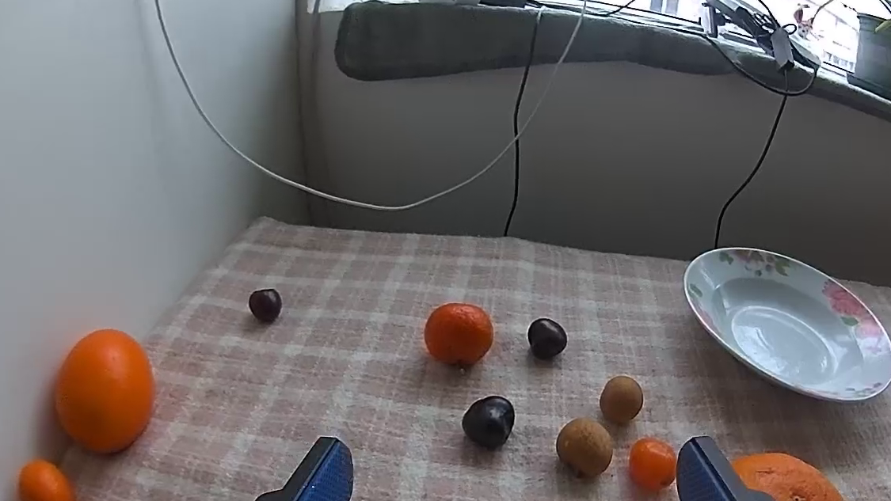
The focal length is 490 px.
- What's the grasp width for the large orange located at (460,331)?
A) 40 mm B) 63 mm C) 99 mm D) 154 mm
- A) 40 mm
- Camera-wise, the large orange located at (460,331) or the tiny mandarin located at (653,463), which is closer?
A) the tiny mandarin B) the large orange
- A) the tiny mandarin
